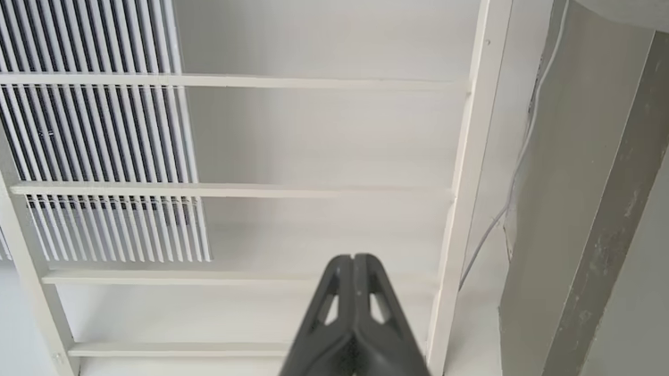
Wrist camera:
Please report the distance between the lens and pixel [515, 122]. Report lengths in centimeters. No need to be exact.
About 95 centimeters
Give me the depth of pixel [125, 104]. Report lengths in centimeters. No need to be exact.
About 78 centimeters
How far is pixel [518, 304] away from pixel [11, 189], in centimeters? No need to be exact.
About 103 centimeters
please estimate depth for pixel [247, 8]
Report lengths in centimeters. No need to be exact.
About 92 centimeters
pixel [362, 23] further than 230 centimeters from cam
No
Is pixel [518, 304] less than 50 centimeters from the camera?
No
